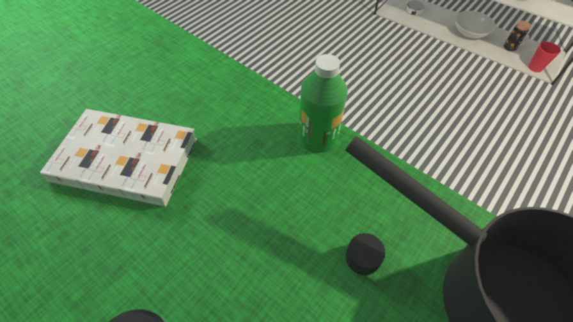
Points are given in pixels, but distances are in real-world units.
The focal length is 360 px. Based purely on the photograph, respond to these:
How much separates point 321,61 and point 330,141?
0.429 ft

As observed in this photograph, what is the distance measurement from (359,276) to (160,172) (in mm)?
298

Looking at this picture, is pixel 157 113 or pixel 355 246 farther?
pixel 157 113

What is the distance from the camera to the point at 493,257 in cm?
46.1

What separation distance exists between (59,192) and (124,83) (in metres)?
0.22

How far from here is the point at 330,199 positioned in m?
0.51

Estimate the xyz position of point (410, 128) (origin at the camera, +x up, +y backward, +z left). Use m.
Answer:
(0.126, -1.428, -0.484)

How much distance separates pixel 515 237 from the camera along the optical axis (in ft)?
1.49

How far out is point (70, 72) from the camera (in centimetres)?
65.1

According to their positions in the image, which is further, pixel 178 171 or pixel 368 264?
pixel 178 171

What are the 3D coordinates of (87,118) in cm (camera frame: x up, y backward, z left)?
(6.5, -55.9, 30.5)

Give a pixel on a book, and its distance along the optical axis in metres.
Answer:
[121, 156], 0.519 metres

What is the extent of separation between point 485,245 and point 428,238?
7.2 cm

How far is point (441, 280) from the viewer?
0.45m

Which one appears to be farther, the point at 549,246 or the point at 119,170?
the point at 119,170

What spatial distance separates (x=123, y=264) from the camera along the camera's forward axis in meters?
0.45

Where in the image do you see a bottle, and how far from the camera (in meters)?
(321, 105), 0.472 meters

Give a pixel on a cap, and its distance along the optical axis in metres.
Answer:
(365,253), 0.438 metres

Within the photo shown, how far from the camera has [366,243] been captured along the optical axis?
445 mm

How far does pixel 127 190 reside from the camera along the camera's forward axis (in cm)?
48.8
